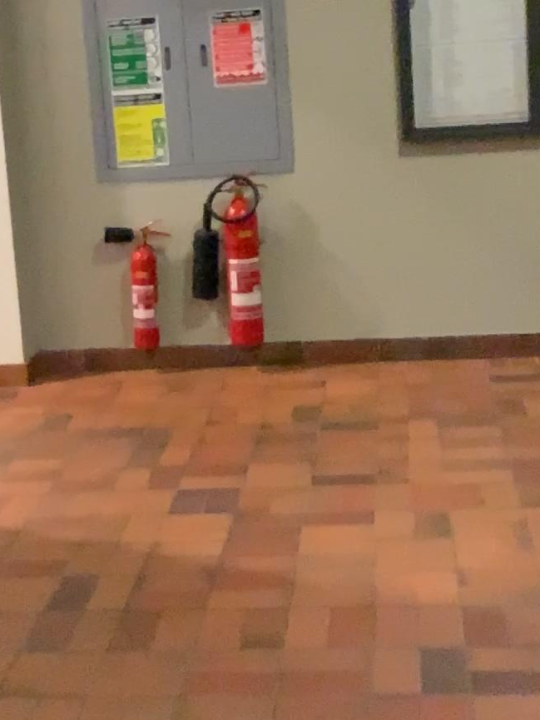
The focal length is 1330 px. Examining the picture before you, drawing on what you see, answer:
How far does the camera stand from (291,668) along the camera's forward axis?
116 inches

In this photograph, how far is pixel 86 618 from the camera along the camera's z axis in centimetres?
323

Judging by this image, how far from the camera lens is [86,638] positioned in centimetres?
314

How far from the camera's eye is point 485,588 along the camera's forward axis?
10.8ft

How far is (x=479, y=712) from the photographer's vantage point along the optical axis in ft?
8.98

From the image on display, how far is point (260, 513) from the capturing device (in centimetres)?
384

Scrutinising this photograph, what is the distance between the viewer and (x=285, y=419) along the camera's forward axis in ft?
15.4
